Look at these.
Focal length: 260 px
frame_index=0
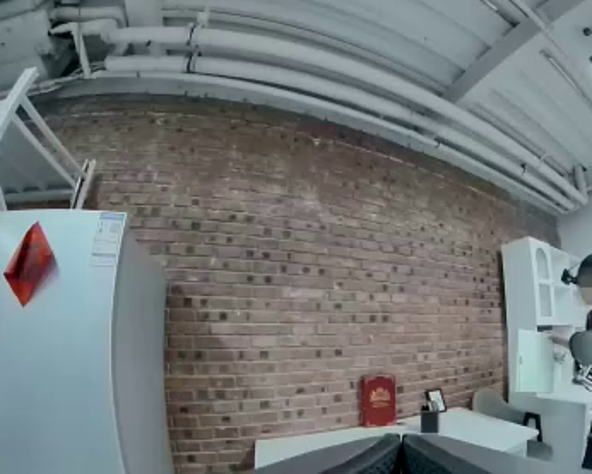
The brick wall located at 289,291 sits 127 cm from the camera.
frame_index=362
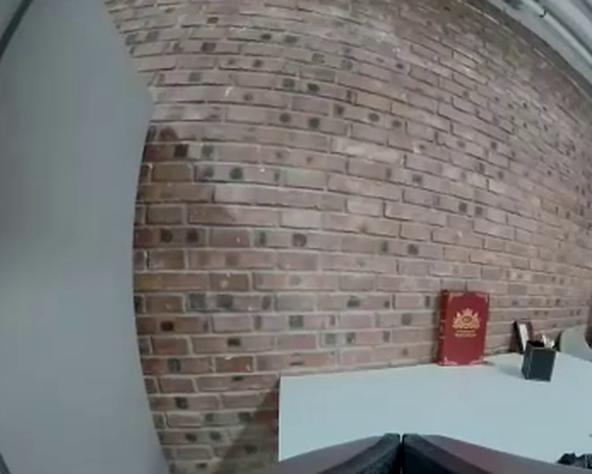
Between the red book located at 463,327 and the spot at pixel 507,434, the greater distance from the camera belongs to the red book located at 463,327.
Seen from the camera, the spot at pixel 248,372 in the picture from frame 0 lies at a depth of 111 cm.
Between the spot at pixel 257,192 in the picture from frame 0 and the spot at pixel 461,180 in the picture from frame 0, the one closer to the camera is the spot at pixel 257,192 in the picture from frame 0.
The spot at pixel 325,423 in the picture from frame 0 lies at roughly 105 cm from the camera.
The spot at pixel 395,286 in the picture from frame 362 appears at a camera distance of 77 cm.
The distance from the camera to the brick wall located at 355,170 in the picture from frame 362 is 80 cm.
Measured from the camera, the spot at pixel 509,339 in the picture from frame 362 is 78 cm away.
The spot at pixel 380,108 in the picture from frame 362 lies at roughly 83 cm from the camera.
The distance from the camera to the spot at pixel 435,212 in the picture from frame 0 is 161 cm.
